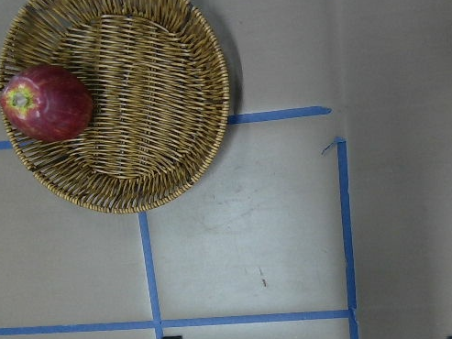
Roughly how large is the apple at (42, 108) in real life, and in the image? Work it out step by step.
Real size ≈ 7.6 cm
Endpoints: (21, 130), (75, 77)
Size in pixels = √((75 − 21)² + (130 − 77)²) = 76 px
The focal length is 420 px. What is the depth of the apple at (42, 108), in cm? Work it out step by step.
Depth = focal length × real size / size in pixels = 420 × 7.6 / 76 = 42.0 cm
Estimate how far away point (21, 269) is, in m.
0.524
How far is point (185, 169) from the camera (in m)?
0.468
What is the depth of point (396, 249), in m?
0.481
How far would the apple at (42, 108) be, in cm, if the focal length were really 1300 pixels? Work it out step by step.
Depth = focal length × real size / size in pixels = 1300 × 7.6 / 76 = 130.0 cm
